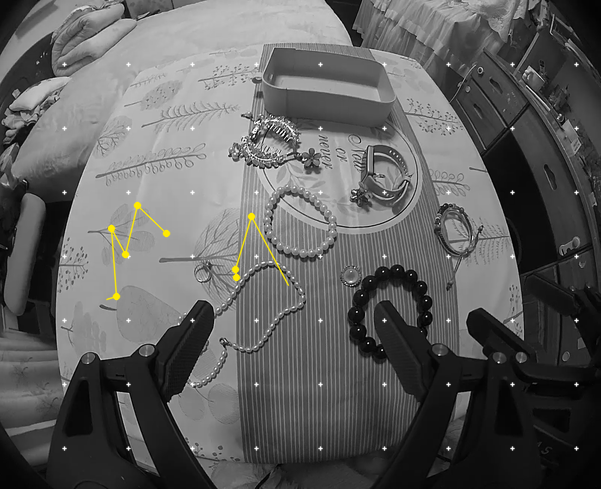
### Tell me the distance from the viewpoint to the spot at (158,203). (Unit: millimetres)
Approx. 230 millimetres

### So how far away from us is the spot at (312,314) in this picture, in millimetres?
Approx. 198 millimetres

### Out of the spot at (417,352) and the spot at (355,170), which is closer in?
The spot at (417,352)

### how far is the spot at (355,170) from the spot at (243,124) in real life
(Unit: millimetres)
Approx. 153 millimetres

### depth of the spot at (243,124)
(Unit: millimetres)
Approx. 270 millimetres

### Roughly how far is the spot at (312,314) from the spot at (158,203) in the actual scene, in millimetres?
Approx. 206 millimetres

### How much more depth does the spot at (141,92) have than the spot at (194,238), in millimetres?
Approx. 94 millimetres

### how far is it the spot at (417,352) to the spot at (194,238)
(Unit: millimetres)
Approx. 212 millimetres

